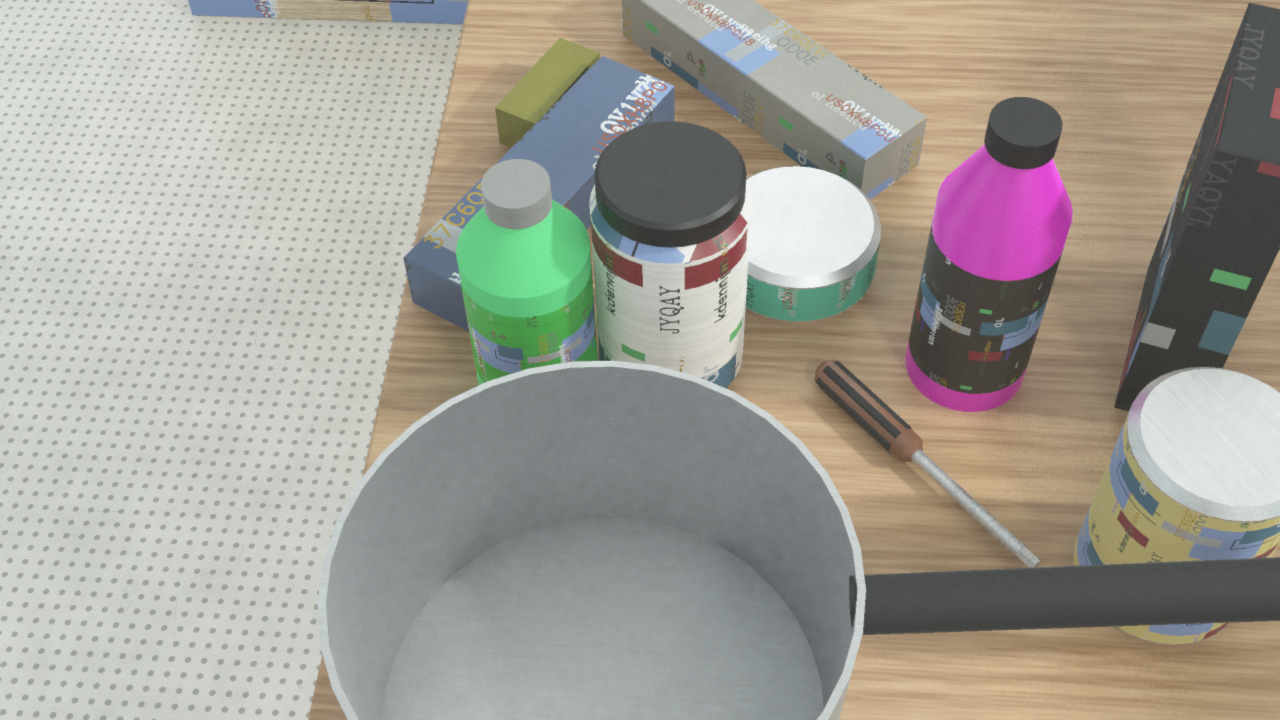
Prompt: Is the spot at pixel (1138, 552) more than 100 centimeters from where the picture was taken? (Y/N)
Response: N

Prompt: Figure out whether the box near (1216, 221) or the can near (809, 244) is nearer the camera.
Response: the box

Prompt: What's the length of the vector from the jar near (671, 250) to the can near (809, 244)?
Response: approx. 13.2 centimeters

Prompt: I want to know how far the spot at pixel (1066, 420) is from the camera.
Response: approx. 72.4 centimeters

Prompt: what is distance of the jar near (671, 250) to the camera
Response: approx. 64.1 centimeters

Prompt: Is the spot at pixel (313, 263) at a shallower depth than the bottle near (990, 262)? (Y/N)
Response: N

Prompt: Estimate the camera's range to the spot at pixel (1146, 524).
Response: approx. 59.3 centimeters

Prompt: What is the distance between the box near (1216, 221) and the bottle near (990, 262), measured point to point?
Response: approx. 9.3 centimeters

